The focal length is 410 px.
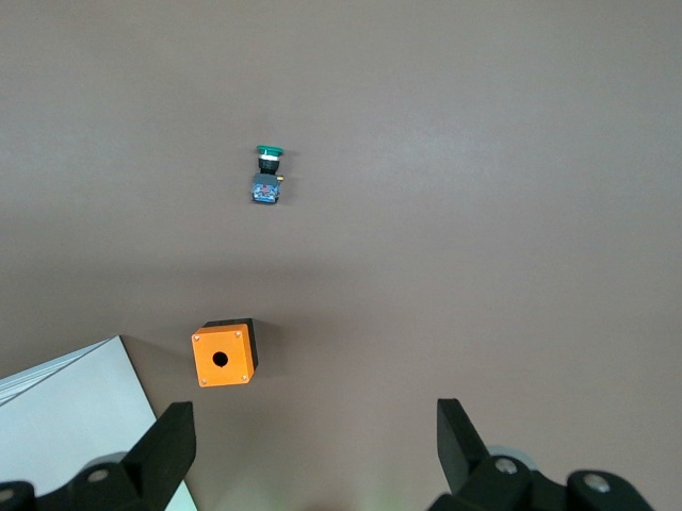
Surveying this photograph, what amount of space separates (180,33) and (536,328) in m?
0.669

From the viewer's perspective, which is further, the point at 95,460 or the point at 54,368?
the point at 54,368

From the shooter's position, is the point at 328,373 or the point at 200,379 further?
the point at 328,373

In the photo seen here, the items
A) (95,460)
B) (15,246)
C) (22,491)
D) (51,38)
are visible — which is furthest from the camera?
(15,246)

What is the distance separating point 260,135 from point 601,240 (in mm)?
516

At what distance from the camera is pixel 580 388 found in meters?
0.628

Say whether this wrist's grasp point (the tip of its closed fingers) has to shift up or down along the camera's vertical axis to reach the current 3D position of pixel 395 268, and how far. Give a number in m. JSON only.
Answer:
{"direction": "up", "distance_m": 0.043}

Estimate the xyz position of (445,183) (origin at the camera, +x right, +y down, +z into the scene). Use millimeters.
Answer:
(146, -106, 591)

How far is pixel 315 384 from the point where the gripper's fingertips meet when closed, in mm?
497

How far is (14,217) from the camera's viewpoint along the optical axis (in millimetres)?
614

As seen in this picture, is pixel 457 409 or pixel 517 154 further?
pixel 517 154

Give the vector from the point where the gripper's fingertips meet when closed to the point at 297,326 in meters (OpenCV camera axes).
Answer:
(-0.059, 0.045, 0.463)

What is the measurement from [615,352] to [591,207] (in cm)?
22.6

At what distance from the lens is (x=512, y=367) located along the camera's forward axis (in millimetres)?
626

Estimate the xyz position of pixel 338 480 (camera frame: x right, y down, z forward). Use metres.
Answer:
(-0.009, 0.361, 0.662)

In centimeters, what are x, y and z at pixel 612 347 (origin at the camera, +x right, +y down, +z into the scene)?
(40.6, 13.7, 61.7)

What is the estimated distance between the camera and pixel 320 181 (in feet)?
1.954

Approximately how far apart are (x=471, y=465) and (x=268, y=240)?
525 mm

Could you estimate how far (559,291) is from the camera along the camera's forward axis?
60.7 cm

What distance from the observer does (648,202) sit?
58.5 centimetres

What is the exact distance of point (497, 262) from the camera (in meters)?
0.604

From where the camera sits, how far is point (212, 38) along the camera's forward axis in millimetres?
572

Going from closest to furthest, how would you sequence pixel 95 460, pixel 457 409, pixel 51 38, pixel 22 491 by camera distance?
pixel 22 491
pixel 457 409
pixel 95 460
pixel 51 38

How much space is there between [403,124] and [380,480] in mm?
555

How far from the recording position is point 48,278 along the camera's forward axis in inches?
24.66

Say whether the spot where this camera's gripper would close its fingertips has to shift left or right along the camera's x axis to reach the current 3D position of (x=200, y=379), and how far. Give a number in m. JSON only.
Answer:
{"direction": "left", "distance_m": 0.190}

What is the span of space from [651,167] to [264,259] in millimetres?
570
